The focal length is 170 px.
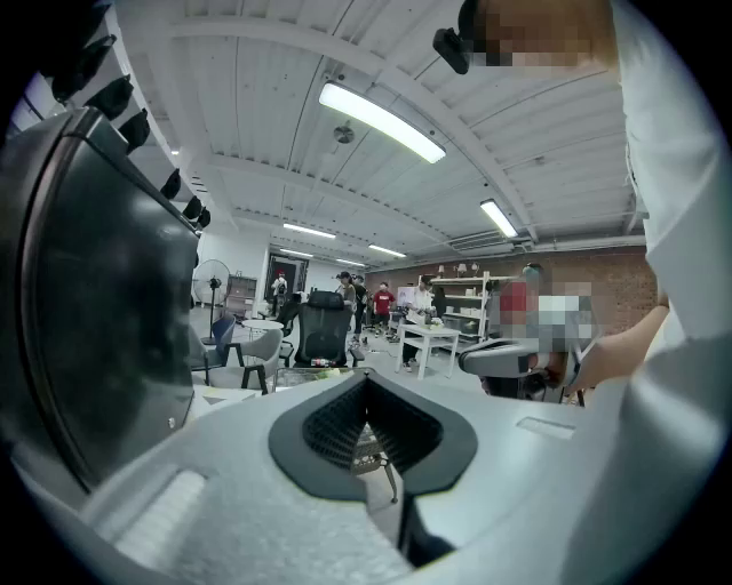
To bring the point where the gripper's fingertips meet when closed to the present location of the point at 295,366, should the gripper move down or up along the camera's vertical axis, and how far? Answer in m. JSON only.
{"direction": "down", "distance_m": 0.643}

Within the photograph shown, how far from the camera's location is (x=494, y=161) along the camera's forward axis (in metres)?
1.449

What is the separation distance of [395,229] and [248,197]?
11.270ft

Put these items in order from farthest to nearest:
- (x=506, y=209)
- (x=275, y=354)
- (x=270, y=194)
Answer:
(x=270, y=194) → (x=506, y=209) → (x=275, y=354)

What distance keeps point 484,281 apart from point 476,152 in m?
2.690

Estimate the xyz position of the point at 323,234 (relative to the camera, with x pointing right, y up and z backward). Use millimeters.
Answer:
(-957, 1254, -3883)

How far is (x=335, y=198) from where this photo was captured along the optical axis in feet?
8.662

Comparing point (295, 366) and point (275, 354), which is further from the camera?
point (295, 366)

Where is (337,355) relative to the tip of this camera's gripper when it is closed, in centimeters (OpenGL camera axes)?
(-25.6, -60.6, -146.4)

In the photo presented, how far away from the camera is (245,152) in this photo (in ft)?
5.824

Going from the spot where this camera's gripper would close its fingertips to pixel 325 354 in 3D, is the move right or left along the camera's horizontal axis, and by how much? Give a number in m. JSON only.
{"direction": "left", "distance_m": 0.372}

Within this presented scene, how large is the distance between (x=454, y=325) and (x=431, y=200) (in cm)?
281.0

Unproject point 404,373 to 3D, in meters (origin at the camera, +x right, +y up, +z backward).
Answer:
(0.673, -1.420, -2.628)

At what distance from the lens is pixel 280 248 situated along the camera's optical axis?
470.3 cm

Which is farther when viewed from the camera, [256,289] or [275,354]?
[256,289]

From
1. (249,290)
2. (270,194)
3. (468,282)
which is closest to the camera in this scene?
(270,194)

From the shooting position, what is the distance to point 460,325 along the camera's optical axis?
363.1 cm

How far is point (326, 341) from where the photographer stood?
61.87 inches

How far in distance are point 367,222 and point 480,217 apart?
2.446 metres

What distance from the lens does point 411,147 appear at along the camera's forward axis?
1.301 m

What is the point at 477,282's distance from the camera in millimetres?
3535

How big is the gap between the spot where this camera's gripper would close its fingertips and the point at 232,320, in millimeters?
1655

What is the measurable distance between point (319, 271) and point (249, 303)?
2329 millimetres

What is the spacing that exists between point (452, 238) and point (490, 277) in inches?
54.19

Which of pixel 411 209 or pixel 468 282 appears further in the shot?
pixel 468 282

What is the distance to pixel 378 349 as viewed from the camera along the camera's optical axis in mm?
3840

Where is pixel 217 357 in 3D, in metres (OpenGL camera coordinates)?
(-1.294, -0.618, -1.187)
